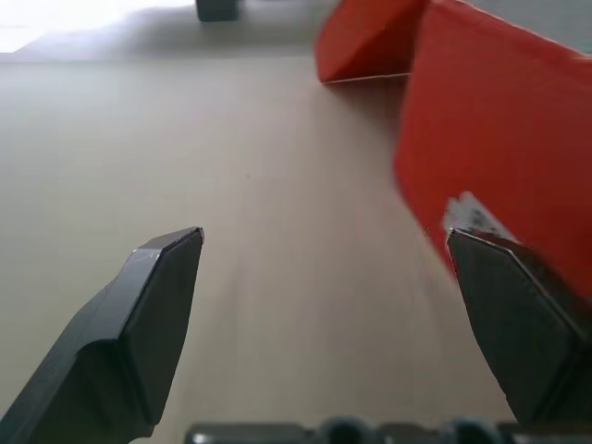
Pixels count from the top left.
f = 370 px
Q: camera distance: the spot at pixel (228, 315) less than the spot at pixel (509, 363)?
1. Yes 2. No
A: 2
Q: Please report the distance between the lens and the spot at pixel (505, 215).
1. 0.06 m 2. 0.11 m 3. 0.03 m 4. 0.01 m
A: 2
Q: Distance between the spot at pixel (505, 215) and the spot at pixel (509, 363) please
1. 0.08 m 2. 0.05 m 3. 0.20 m 4. 0.13 m
A: 2
Q: between the spot at pixel (389, 302) and the spot at pixel (531, 271) which is further from camera
1. the spot at pixel (389, 302) 2. the spot at pixel (531, 271)
A: 1
Q: Say the depth of the spot at pixel (509, 241).
1. 0.08 m 2. 0.04 m
A: 1
Q: Depth of the spot at pixel (527, 385) from the viewer?
1. 0.07 m 2. 0.15 m
A: 1
